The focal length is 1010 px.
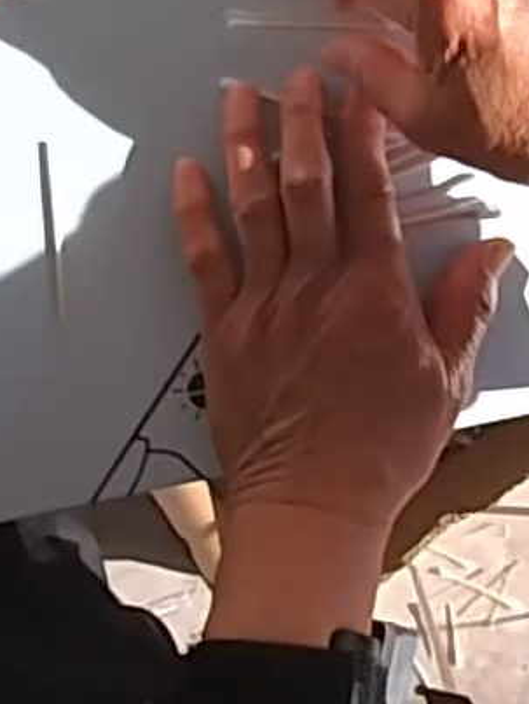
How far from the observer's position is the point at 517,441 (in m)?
0.706

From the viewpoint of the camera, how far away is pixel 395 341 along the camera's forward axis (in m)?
0.356

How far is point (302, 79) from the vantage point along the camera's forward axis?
36.7 cm

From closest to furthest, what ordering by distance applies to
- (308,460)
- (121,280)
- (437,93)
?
(437,93) < (308,460) < (121,280)

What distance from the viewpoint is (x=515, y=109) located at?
1.003 feet

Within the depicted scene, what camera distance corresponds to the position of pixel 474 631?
2.874 feet

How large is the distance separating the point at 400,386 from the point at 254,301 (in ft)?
0.196

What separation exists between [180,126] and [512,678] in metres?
0.651

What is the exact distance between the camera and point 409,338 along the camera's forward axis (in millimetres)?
357

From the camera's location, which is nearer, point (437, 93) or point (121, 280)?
point (437, 93)

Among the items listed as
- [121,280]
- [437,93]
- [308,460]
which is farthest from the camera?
[121,280]

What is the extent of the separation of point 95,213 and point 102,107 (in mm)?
41

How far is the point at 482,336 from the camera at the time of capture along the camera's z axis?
0.377 m

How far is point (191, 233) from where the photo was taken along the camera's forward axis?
1.223 feet

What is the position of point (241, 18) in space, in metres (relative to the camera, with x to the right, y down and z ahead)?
(-0.009, -0.125, 0.368)

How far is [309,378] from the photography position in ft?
1.176

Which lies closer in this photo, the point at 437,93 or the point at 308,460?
the point at 437,93

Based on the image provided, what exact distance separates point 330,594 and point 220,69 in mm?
191

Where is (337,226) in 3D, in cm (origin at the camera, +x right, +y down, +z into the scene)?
(2.7, -4.6, 36.5)

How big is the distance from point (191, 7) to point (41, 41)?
0.059 meters

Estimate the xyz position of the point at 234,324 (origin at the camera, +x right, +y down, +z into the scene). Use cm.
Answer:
(-1.0, -1.1, 36.7)

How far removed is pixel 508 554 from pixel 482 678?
0.102 m
